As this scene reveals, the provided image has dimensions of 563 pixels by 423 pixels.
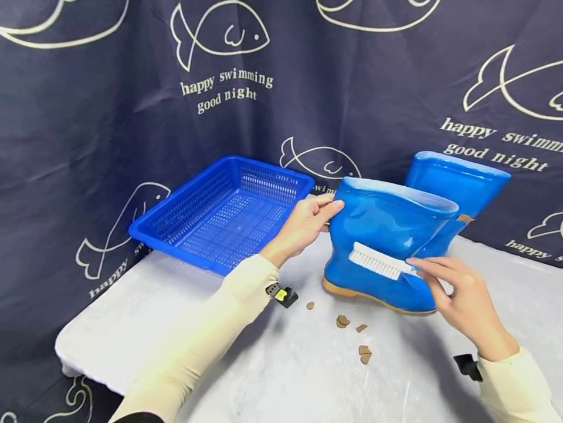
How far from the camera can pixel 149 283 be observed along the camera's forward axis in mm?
593

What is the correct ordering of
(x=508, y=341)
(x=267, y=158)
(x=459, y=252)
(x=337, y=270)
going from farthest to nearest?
(x=267, y=158) → (x=459, y=252) → (x=337, y=270) → (x=508, y=341)

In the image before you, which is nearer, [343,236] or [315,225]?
[315,225]

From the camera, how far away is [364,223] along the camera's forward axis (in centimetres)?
42.2

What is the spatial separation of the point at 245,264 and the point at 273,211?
0.357m

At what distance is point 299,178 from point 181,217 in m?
0.297

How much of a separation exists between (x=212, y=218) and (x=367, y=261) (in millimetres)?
440

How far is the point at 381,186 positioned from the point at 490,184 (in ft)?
0.734

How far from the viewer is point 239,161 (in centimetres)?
75.3

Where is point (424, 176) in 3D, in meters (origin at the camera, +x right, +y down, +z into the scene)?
(0.260, -0.071, 0.479)

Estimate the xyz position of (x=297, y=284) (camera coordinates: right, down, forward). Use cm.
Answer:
(3.4, 16.9, 57.4)

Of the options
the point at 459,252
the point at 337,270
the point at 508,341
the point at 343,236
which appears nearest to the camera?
the point at 508,341

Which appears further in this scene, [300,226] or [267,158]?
[267,158]

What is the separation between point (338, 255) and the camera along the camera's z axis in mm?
483

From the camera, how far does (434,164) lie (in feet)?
1.507

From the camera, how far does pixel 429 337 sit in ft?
1.568

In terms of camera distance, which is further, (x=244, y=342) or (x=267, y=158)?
(x=267, y=158)

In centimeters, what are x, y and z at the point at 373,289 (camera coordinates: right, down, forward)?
(17.3, 16.2, 50.2)

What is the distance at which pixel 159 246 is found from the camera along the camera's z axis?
0.540 meters

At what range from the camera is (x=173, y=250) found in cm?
52.7

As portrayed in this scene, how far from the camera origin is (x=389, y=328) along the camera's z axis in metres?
0.495

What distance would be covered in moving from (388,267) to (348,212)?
108mm

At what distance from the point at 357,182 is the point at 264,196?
410 mm
